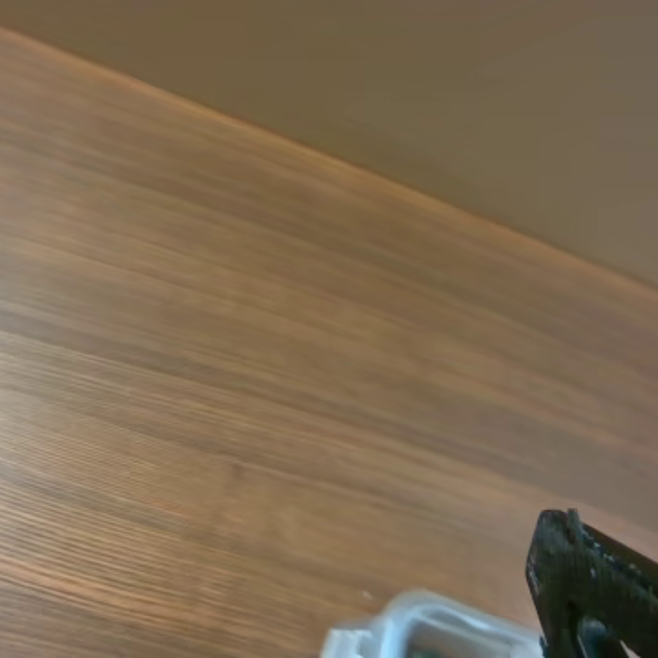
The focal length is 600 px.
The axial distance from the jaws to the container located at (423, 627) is 10.7 centimeters.
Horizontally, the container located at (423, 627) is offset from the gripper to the right.
